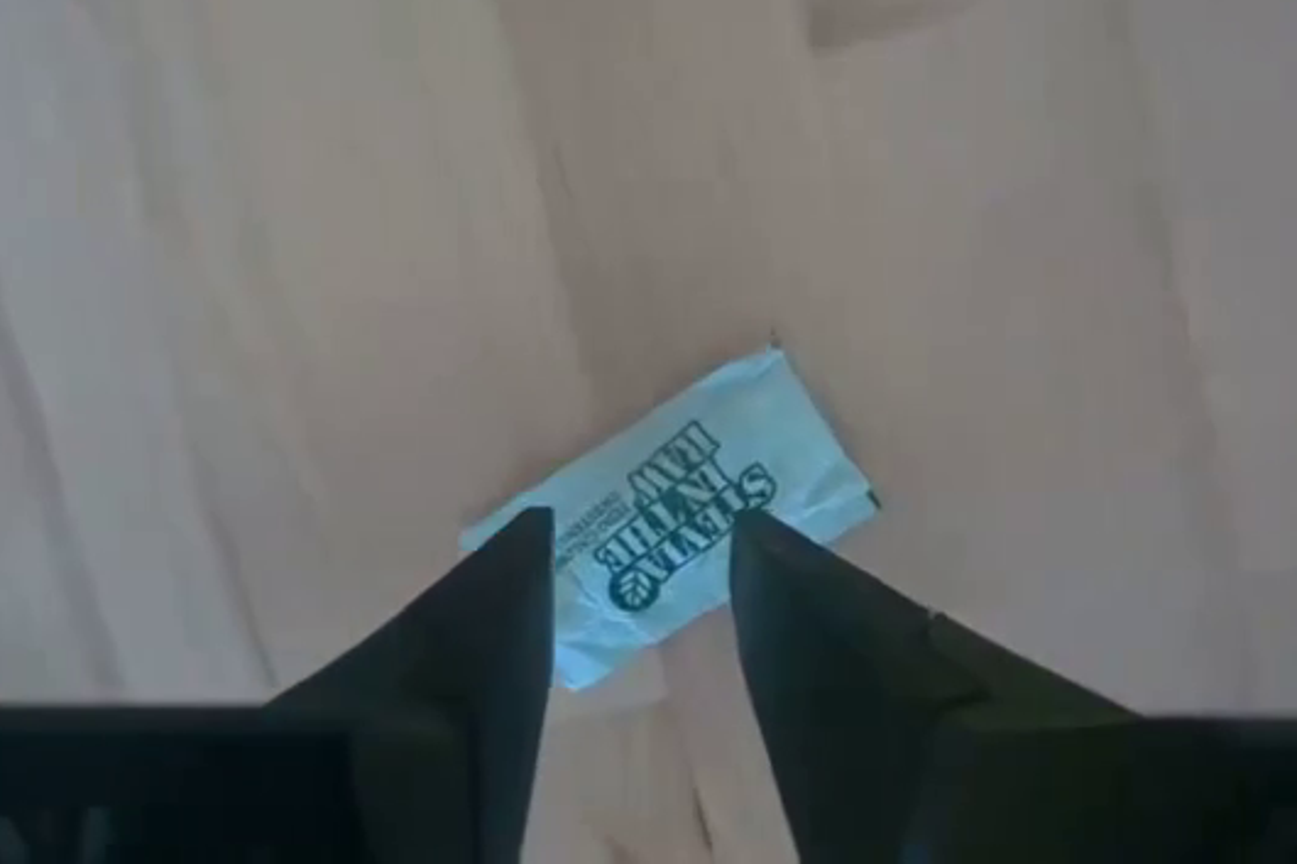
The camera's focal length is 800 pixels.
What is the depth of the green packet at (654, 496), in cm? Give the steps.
Real size ≈ 3.0 cm
Edges: (616, 436), (722, 603)
Size in pixels = √((722 − 616)² + (603 − 436)²) = 198 px
Depth = focal length × real size / size in pixels = 800 × 3.0 / 198 = 12.1 cm
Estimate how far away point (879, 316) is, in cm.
12.5
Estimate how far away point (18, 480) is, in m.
0.128
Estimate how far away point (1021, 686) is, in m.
0.061
